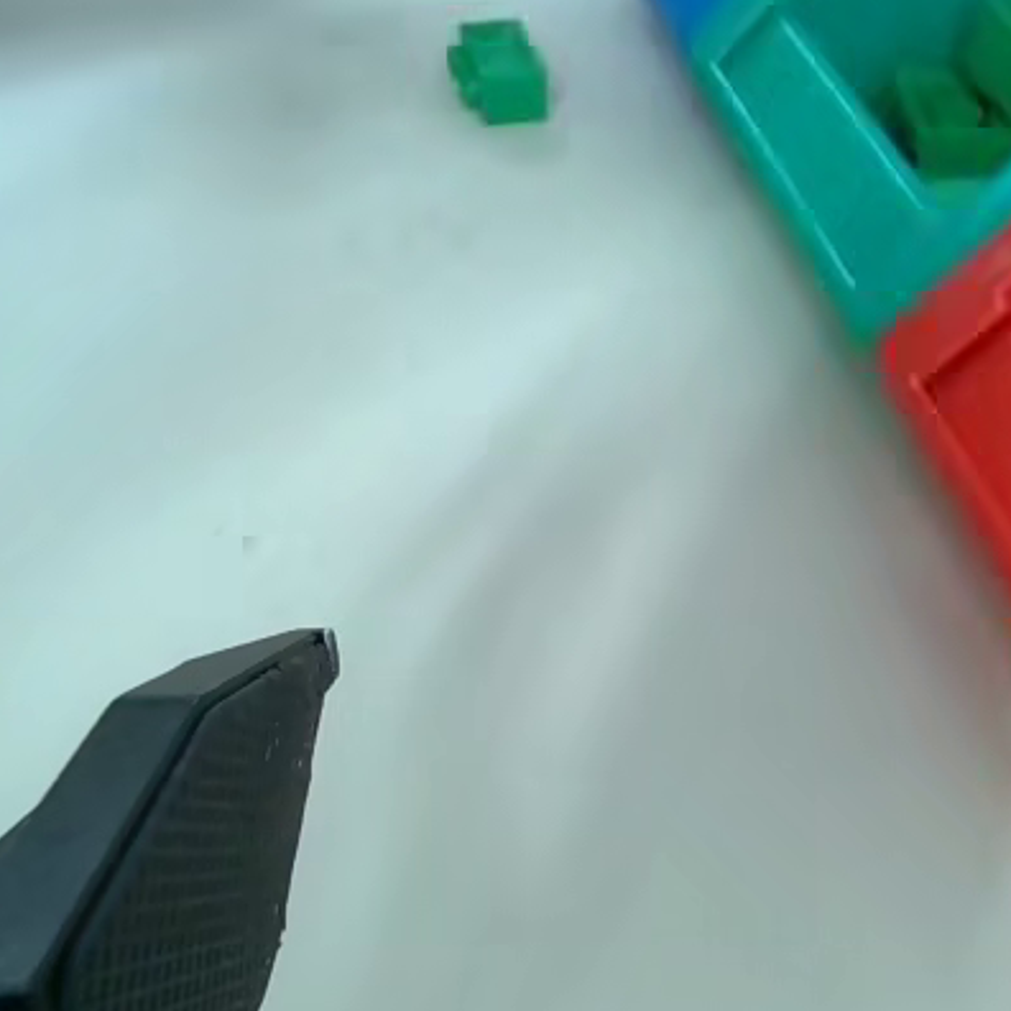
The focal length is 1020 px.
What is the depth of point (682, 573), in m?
0.213
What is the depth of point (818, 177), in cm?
24.2
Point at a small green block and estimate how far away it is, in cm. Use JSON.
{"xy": [501, 77], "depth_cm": 28.5}
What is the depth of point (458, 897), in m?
0.166
